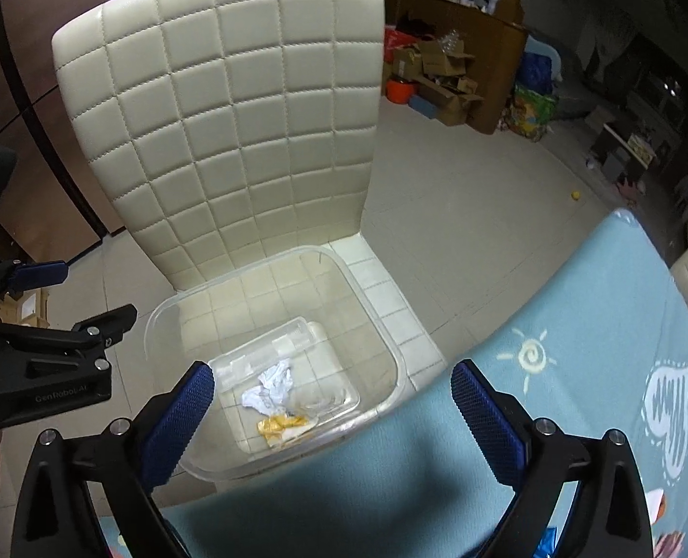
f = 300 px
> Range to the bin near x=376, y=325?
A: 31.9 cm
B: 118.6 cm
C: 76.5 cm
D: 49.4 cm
A
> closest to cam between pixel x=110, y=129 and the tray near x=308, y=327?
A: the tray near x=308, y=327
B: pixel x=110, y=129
B
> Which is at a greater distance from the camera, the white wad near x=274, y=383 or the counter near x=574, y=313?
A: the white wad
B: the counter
A
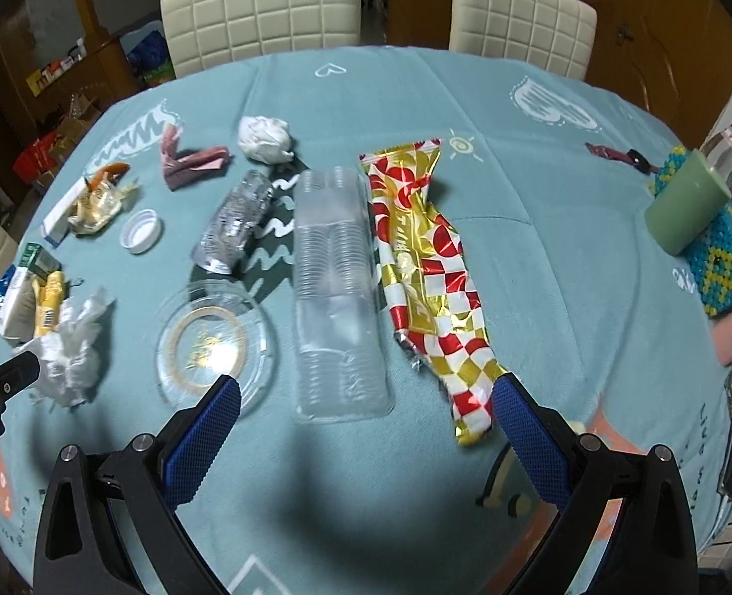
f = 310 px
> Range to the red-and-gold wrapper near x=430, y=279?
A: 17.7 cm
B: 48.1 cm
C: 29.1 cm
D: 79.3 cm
A
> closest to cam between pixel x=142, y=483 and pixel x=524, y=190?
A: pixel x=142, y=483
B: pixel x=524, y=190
A
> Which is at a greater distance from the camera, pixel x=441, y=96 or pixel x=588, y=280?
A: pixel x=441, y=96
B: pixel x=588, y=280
A
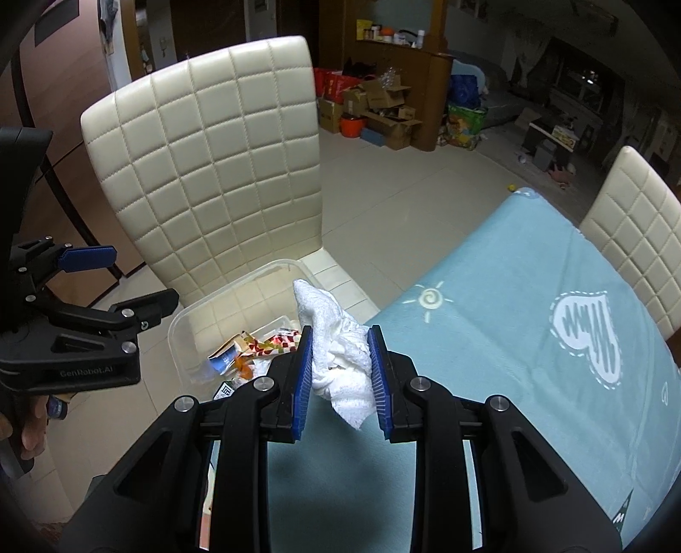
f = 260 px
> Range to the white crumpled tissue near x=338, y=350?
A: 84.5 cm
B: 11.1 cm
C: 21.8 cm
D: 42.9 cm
B
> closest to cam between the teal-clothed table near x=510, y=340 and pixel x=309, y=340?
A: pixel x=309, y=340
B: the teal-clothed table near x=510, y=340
A
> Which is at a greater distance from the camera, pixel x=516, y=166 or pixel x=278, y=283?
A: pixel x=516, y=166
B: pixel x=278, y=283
A
